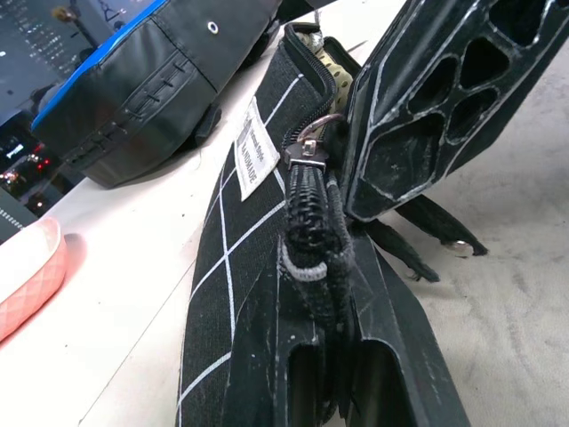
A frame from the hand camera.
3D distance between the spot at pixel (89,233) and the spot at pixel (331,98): 33.7 cm
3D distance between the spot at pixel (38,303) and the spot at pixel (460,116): 31.6 cm
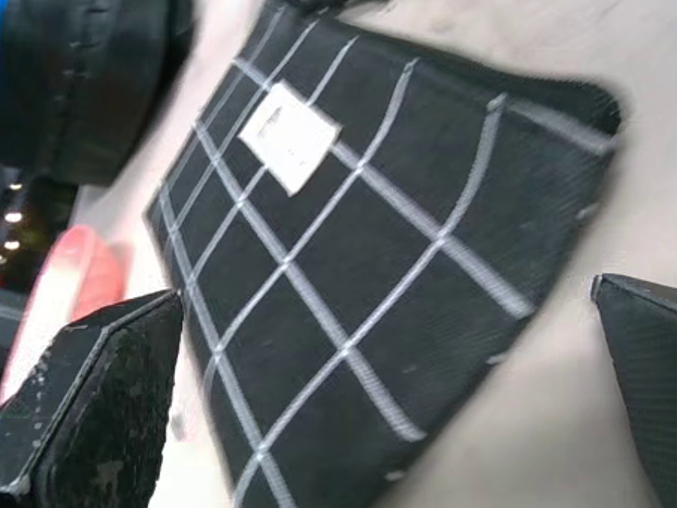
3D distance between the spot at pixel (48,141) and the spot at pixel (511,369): 42.8 cm
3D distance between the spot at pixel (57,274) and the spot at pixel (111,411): 39.2 cm
